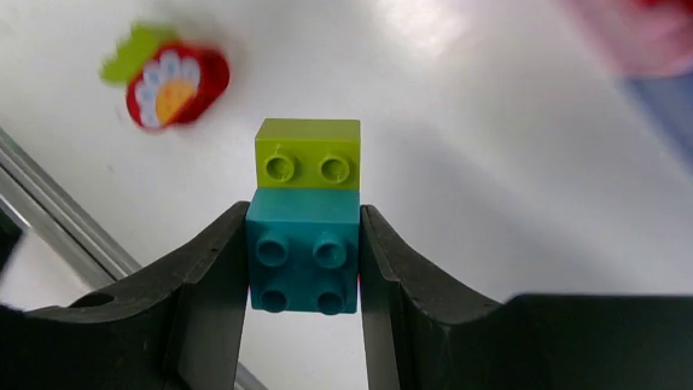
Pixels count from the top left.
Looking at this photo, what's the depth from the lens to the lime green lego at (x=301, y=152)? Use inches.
Somewhere near 5.4 inches.

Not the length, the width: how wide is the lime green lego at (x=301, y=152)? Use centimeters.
Roughly 3.0 centimeters.

